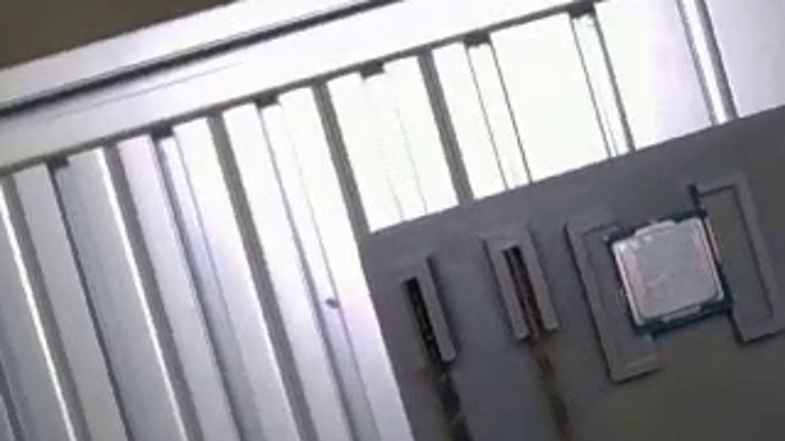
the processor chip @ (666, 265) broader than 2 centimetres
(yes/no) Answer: Yes
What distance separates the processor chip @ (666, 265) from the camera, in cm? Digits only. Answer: 33.6
